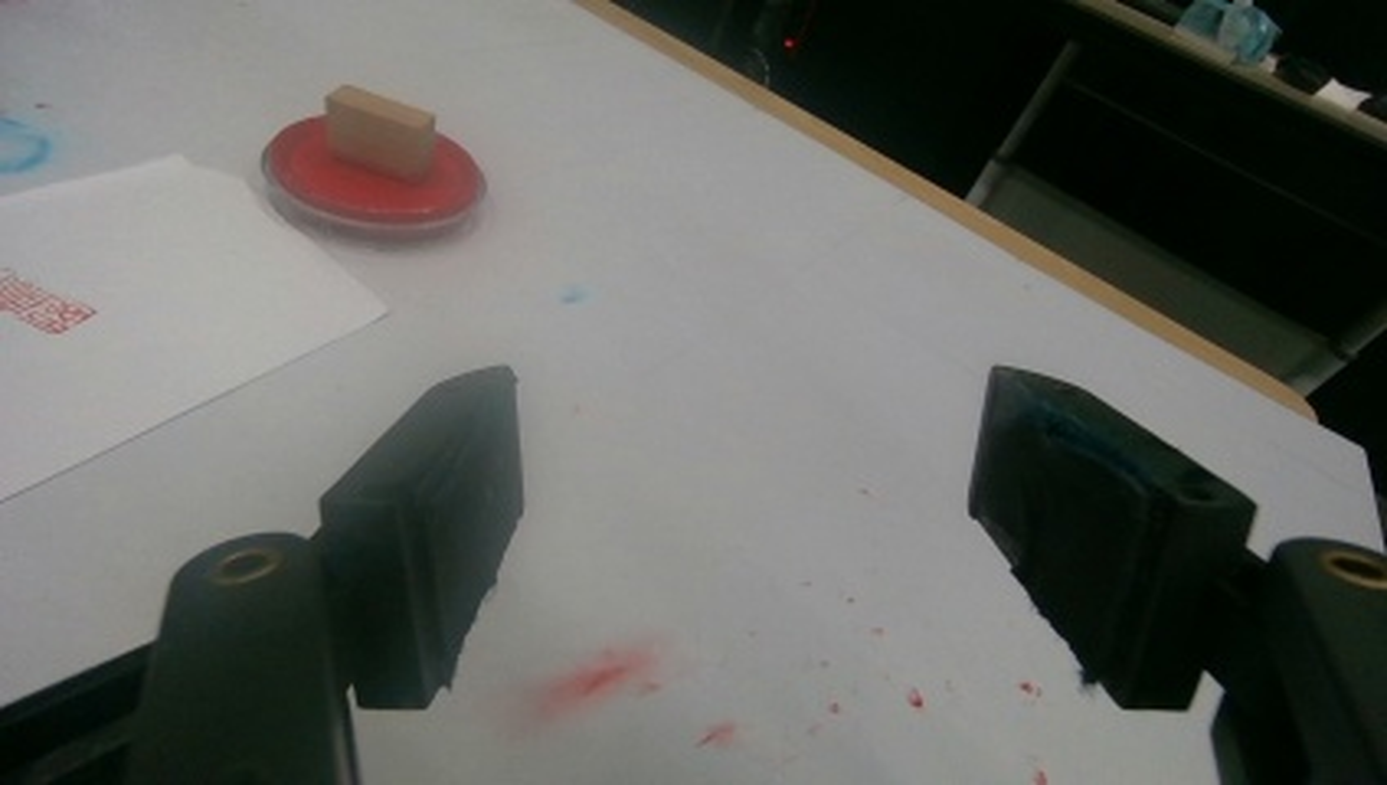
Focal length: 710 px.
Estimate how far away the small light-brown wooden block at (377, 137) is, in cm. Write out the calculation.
True size ≈ 2.5 cm
Edge pixels: (368, 165), (390, 100)
Size in the image = √((390 − 368)² + (165 − 100)²) = 69 px
Depth = focal length × true size ÷ size in the image = 710 × 2.5 ÷ 69 = 25.7 cm
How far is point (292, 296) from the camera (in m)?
0.227
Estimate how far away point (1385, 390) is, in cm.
133.9
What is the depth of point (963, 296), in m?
0.367
